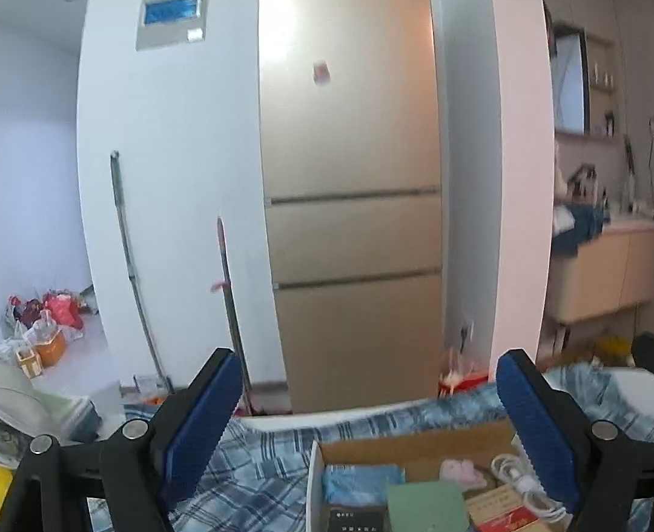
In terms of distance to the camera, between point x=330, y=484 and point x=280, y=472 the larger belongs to point x=280, y=472.
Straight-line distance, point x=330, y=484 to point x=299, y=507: 0.05 m.
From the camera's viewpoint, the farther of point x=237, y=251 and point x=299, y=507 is point x=237, y=251.
